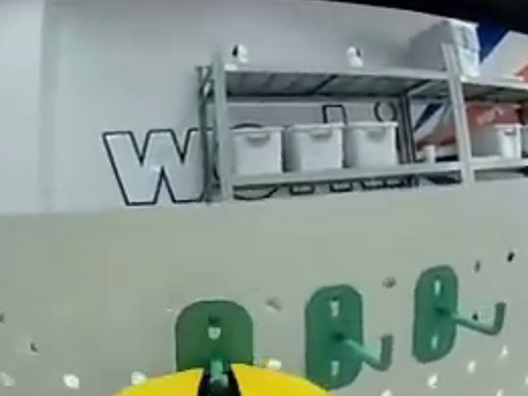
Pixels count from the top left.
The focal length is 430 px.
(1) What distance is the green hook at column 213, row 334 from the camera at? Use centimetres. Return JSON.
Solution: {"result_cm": 13}
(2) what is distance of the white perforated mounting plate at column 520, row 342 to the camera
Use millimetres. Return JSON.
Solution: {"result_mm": 169}
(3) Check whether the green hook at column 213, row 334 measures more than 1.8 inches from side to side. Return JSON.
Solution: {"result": false}
